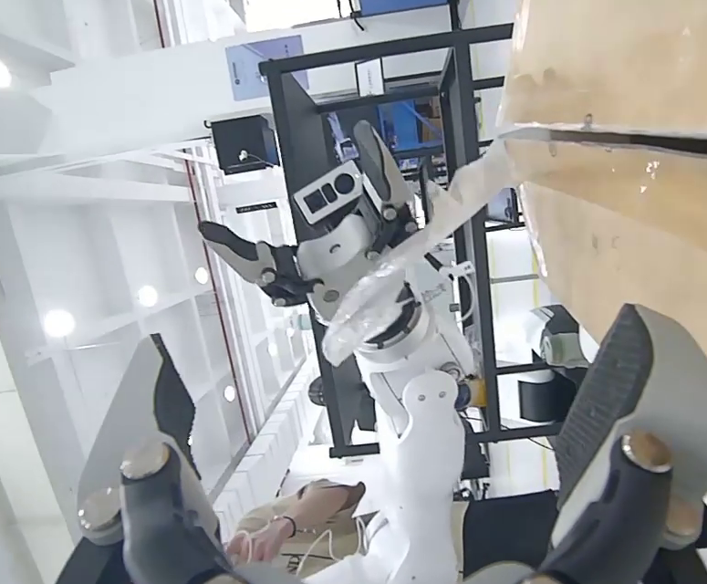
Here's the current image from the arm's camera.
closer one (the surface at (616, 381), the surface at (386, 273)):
the surface at (616, 381)
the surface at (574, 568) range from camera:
5.9 cm
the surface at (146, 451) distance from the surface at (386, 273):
21.9 cm
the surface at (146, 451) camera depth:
8.1 cm
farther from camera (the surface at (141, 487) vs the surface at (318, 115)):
the surface at (318, 115)
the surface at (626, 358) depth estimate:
8.1 cm
